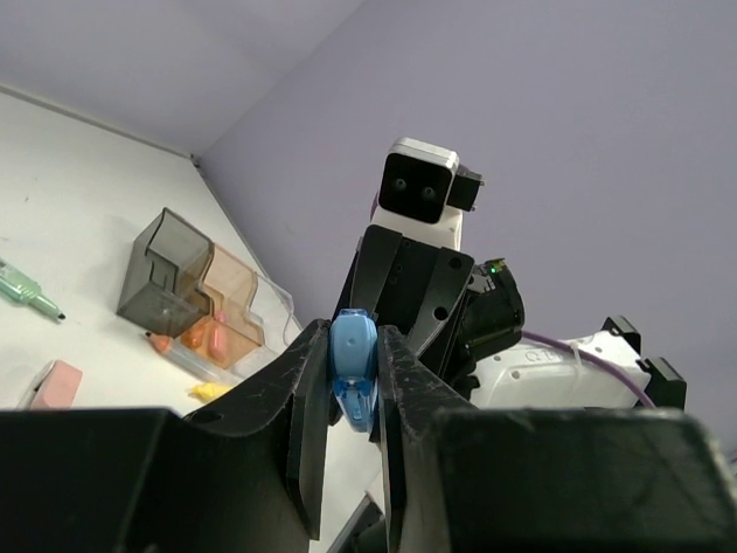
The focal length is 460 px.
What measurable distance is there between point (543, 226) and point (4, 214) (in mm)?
734

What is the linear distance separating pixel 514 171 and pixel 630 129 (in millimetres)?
186

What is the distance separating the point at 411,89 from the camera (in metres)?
0.846

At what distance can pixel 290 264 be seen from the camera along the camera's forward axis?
92.6cm

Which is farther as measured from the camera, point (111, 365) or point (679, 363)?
point (679, 363)

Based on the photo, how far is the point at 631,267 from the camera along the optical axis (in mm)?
727

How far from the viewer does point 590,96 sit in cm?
74.3

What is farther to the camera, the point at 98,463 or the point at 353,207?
the point at 353,207

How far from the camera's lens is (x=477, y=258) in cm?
80.4

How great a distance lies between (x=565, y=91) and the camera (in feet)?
2.478

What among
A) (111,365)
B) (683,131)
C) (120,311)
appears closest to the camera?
(111,365)

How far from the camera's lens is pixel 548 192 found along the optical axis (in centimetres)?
76.8

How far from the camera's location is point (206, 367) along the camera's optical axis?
1.832 feet

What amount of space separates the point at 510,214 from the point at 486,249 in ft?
0.239

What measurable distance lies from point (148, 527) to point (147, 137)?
0.958 meters

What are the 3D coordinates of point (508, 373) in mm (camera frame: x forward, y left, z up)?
(387, -119, -83)

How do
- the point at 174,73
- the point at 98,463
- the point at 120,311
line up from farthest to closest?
the point at 174,73 > the point at 120,311 > the point at 98,463

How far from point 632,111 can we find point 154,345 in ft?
2.537

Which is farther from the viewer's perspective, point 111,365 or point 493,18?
point 493,18

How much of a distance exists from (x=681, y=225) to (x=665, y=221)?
2.3 cm

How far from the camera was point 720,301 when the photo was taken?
0.686 metres

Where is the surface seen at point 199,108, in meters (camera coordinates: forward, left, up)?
(0.869, 0.322, 0.319)

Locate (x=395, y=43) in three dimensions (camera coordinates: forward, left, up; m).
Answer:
(0.855, -0.050, 0.435)
